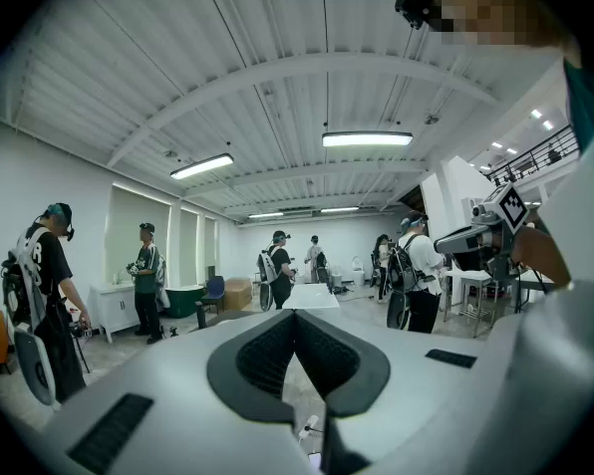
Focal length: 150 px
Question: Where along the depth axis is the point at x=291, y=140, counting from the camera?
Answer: 81.9in.

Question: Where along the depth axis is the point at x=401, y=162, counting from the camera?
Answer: 100.8in.

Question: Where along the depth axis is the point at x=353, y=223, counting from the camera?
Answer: 200.8in.

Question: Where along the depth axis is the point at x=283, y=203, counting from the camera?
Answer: 183.6in.

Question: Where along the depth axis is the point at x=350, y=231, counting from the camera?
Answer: 200.7in.

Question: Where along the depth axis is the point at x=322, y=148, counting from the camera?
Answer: 90.7in.

